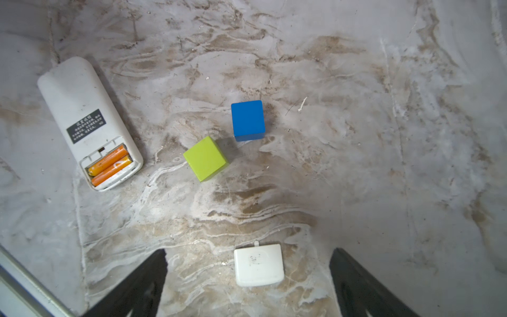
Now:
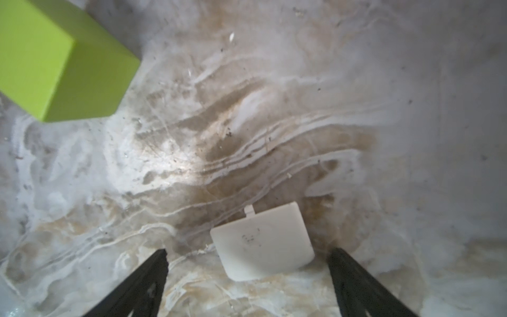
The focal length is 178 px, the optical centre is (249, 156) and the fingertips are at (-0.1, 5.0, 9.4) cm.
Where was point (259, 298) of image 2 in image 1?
[247, 305]
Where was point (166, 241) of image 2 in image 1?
[205, 252]
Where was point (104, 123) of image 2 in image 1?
[201, 182]
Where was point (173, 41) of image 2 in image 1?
[245, 161]
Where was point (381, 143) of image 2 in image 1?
[319, 225]
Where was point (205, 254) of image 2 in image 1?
[225, 266]
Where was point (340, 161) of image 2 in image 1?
[301, 228]
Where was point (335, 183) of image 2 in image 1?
[298, 239]
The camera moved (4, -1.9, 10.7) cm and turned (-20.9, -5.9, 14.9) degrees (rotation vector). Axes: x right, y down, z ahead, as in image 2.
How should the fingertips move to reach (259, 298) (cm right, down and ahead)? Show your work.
In image 1: (247, 305)
Lens distortion: small
Corrected for the turn = (247, 305) rotated by (20.9, 5.9, -14.9) degrees = (288, 213)
Parallax in y = 213 - 298 = -85 px
Pixels from centre = 213 - 156 = 57 px
Depth = (focal length · move down - pixels from centre · move ahead) / parallax = (178 · (-1.9) - 57 · 10.7) / (-85) = (-338.2 - 609.9) / (-85) = -948.1 / (-85) = 11.2 cm
Right of the camera ≈ 0.7 cm
Down from the camera ≈ 8.3 cm
Offset = (right, down, depth) - fingertips = (0.7, 8.3, 11.2) - (-0.1, 5.0, 9.4) = (0.8, 3.3, 1.8) cm
Is that point where the fingertips would close? no
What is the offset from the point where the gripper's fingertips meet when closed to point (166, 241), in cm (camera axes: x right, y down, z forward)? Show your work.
In image 1: (205, 252)
Lens distortion: small
Corrected for the turn = (205, 252) rotated by (20.9, 5.9, -14.9) degrees = (243, 184)
Parallax in x = 243 - 166 = 77 px
Pixels from centre = 243 - 249 = -6 px
Depth = (focal length · move right - pixels from centre · move ahead) / parallax = (178 · 4 - (-6) · 10.7) / 77 = (712 - (-64.2)) / 77 = 776.2 / 77 = 10.1 cm
Right of the camera ≈ -4.7 cm
Down from the camera ≈ 4.5 cm
Offset = (right, down, depth) - fingertips = (-4.7, 4.5, 10.1) - (-0.1, 5.0, 9.4) = (-4.6, -0.5, 0.7) cm
Is that point where the fingertips would close? maybe
